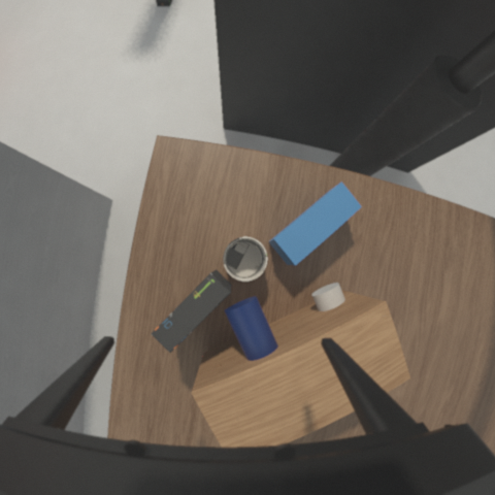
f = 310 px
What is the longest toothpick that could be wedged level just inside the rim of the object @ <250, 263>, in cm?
About 3.6 cm

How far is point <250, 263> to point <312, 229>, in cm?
About 7.2 cm

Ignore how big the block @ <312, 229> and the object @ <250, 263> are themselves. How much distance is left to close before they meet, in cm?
About 1.1 cm

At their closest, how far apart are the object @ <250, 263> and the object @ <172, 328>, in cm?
About 0.7 cm

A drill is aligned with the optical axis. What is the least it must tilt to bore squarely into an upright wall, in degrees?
About 86 degrees

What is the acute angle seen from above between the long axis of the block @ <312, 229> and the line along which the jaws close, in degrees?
About 40 degrees

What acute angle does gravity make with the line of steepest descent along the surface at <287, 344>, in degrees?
About 0 degrees

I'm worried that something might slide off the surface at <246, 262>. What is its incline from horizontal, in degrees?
About 0 degrees

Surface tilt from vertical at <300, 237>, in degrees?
About 90 degrees

